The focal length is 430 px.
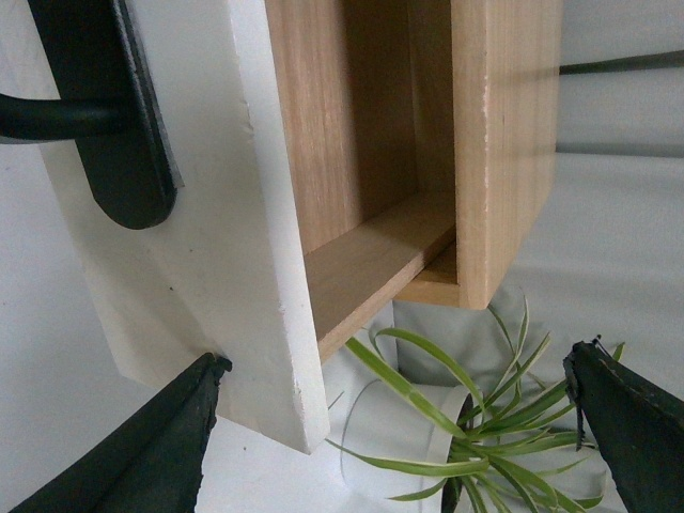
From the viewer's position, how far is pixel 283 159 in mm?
81

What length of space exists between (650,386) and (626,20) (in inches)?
14.50

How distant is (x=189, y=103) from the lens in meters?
0.077

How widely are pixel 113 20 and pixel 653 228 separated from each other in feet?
1.483

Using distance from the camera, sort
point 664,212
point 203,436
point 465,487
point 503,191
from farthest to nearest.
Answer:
point 465,487 > point 664,212 > point 503,191 > point 203,436

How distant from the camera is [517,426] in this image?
1.619ft

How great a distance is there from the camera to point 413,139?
0.289 meters

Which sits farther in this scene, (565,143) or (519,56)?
(565,143)

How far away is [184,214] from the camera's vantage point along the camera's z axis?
89 millimetres

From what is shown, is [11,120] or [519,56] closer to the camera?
[11,120]

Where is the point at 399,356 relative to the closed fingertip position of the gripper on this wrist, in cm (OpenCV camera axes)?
(7.1, 11.0, 49.5)

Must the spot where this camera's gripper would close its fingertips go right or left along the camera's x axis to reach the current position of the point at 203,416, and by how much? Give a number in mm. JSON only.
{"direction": "left", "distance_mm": 37}

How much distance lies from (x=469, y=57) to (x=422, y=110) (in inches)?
5.78

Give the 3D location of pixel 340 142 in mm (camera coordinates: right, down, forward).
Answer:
(-1, -60, 215)

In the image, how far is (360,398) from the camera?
51.9 centimetres

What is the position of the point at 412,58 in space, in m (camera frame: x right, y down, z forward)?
(0.045, -0.132, 0.275)

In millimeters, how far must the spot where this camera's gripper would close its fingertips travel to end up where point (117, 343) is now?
80

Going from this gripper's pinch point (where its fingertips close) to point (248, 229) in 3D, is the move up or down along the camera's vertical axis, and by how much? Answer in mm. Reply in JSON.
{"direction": "up", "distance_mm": 29}

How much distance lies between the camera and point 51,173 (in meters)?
0.109

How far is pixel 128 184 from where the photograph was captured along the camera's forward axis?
90 mm

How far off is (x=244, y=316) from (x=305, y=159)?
0.115 metres

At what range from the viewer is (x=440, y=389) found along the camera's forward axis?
497 mm

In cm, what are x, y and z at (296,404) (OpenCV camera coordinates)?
(-1.0, 3.2, 9.5)

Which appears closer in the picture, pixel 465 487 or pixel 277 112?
pixel 277 112

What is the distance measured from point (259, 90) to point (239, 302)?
4.3 centimetres

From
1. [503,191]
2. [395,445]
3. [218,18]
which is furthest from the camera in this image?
[395,445]

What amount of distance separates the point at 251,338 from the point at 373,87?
0.189 m
